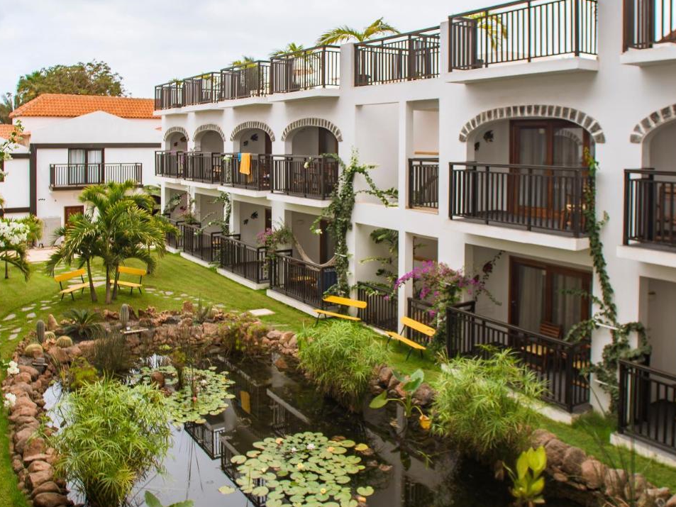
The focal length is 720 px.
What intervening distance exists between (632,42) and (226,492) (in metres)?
9.31

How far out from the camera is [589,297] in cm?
1279

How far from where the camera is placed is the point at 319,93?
18954mm

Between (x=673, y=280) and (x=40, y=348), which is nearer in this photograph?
(x=673, y=280)

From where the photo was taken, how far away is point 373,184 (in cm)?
1852

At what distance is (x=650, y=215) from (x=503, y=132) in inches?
189

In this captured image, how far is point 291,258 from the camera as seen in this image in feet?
68.3

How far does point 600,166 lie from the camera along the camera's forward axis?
40.4 ft

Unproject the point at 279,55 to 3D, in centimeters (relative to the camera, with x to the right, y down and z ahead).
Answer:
(-174, -591, 2133)

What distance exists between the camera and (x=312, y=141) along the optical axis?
2392 cm

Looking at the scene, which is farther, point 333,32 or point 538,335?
point 333,32

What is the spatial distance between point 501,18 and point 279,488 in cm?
933

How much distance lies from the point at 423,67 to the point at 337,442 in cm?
939

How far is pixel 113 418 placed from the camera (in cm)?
970

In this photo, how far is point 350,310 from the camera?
1869 centimetres

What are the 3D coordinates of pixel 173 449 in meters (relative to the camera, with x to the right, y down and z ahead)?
(-2.65, 3.16, 11.67)

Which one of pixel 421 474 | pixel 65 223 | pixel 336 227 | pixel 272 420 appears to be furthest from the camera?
pixel 65 223

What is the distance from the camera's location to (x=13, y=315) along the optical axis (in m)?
18.6

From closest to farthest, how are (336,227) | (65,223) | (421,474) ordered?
(421,474)
(336,227)
(65,223)

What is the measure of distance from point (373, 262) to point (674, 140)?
28.5 feet

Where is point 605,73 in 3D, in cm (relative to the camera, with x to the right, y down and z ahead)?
(452, -305, 1209)

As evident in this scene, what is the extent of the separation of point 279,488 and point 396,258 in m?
9.33

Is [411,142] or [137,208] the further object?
[137,208]
